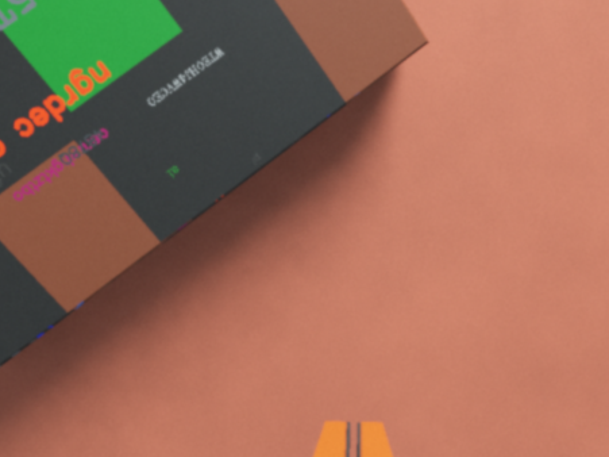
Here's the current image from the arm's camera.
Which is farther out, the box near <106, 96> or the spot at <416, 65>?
spot at <416, 65>
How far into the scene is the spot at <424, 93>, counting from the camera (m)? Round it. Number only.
0.20
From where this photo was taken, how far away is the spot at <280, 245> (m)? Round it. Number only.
0.20
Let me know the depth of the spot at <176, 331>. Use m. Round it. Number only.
0.20
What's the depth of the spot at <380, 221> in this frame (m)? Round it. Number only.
0.20
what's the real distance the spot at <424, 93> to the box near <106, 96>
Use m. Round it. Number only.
0.10
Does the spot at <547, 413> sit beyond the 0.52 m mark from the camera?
no
